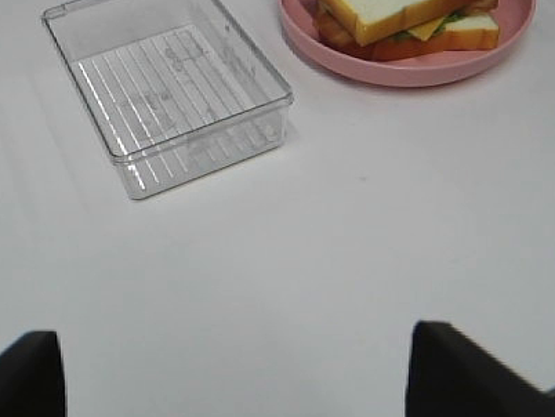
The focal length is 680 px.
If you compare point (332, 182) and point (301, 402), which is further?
point (332, 182)

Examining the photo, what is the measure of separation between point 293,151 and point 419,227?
10.7cm

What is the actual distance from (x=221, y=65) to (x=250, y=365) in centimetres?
27.1

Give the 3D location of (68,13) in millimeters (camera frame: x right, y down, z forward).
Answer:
(-169, -158, 541)

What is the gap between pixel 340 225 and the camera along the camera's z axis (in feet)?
1.493

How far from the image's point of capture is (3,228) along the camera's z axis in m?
0.455

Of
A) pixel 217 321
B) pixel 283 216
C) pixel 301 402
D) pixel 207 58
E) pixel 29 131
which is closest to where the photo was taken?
pixel 301 402

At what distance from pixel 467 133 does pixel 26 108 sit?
1.114ft

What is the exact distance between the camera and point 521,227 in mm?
453

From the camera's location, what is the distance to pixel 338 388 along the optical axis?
382mm

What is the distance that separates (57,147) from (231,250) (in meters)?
0.167

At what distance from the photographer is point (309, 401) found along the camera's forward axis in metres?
0.377

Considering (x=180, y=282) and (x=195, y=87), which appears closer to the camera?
(x=180, y=282)

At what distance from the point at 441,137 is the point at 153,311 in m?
0.244

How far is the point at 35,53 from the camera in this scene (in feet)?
1.898

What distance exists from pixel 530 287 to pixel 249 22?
32.7 cm

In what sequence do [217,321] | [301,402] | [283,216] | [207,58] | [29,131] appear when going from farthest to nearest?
[207,58]
[29,131]
[283,216]
[217,321]
[301,402]

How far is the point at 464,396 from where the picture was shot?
0.099 meters

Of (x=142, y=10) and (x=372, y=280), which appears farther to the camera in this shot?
(x=142, y=10)

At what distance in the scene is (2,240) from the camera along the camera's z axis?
0.449 m

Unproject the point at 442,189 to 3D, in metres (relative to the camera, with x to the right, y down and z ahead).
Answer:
(0.112, -0.013, 0.474)

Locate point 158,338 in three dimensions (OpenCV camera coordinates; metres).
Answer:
(-0.071, 0.077, 0.402)

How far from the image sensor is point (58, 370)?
114 millimetres
